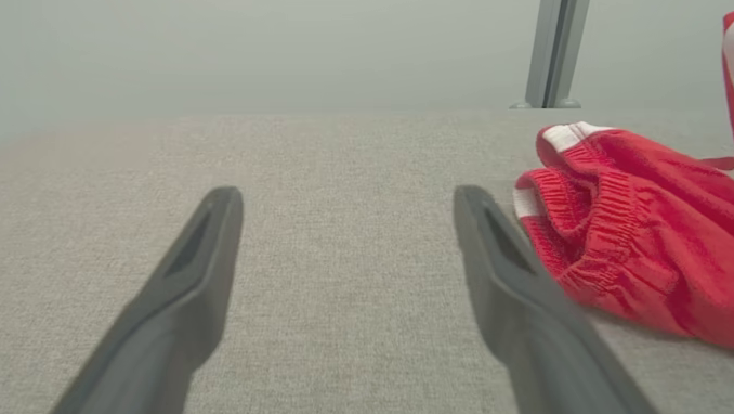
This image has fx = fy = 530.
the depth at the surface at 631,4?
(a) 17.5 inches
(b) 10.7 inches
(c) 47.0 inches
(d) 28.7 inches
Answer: (d) 28.7 inches
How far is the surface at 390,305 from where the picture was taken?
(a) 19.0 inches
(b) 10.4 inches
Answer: (b) 10.4 inches
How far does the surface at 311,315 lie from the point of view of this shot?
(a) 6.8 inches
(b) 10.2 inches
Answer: (b) 10.2 inches
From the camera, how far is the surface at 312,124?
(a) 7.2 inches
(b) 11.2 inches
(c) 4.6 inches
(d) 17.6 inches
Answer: (d) 17.6 inches
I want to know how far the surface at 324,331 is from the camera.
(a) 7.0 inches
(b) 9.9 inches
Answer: (b) 9.9 inches
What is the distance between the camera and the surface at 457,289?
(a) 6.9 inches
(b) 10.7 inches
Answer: (b) 10.7 inches
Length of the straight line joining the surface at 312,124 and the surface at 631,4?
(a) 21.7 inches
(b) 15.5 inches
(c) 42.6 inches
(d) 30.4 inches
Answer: (a) 21.7 inches
